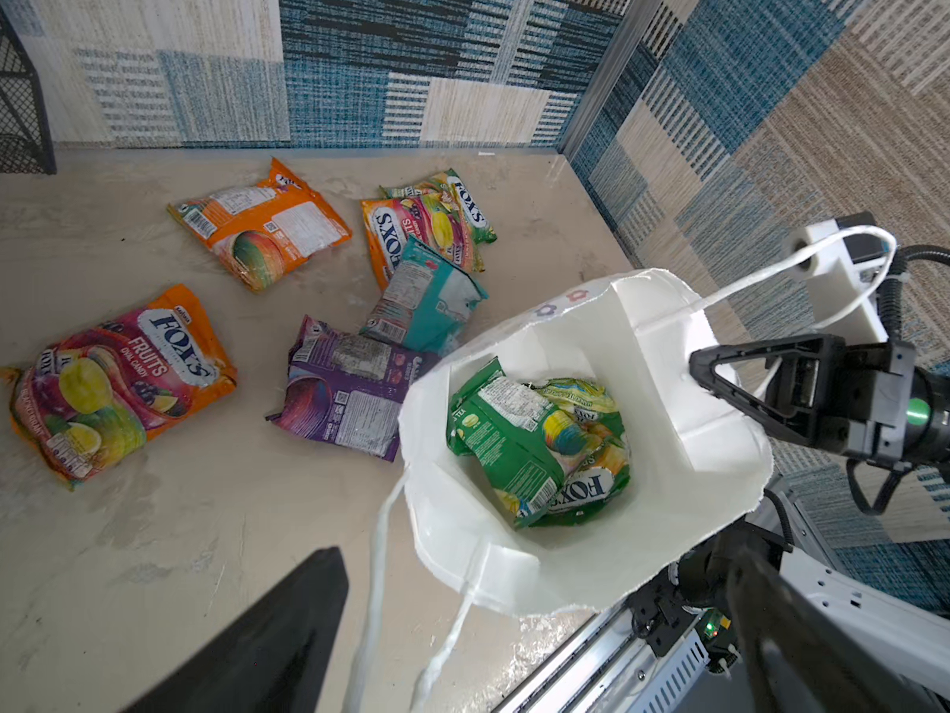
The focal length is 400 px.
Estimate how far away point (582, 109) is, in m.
0.85
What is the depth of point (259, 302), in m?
0.48
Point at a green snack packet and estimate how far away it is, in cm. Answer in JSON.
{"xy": [443, 182], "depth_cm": 64.6}
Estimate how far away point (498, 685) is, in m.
0.41
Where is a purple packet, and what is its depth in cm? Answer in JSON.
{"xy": [352, 375], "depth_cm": 45.3}
